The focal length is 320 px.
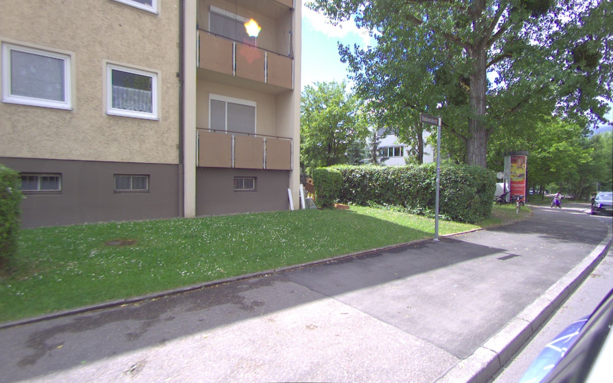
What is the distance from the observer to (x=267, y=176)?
1080 centimetres

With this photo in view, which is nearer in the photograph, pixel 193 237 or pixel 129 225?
pixel 193 237

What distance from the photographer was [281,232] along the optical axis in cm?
717

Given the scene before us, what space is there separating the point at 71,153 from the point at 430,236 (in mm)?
8854

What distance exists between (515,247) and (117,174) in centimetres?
986

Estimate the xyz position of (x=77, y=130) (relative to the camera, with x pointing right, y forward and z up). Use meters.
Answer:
(-5.37, 7.56, 1.32)

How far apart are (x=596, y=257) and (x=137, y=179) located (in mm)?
10798

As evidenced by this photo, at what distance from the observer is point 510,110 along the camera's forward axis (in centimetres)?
1491

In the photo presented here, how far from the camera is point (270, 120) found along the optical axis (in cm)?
1203

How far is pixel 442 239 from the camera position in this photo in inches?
300

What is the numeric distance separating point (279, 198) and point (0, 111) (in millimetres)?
7382

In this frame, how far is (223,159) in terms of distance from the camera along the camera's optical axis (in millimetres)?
9619

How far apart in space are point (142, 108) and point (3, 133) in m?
2.89

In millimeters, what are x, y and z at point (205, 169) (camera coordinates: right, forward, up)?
(-2902, 9480, 522)

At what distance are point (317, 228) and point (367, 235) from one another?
3.93 ft

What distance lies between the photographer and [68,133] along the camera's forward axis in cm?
746

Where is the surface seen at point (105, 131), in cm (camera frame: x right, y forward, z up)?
(-490, 789, 136)

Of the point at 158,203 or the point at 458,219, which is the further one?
the point at 458,219

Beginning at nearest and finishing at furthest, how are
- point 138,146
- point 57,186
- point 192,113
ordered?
point 57,186
point 138,146
point 192,113

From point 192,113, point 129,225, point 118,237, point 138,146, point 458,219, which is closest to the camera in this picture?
point 118,237

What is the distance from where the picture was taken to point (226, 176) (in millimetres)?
9908

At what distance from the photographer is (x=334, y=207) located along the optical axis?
12.1 metres
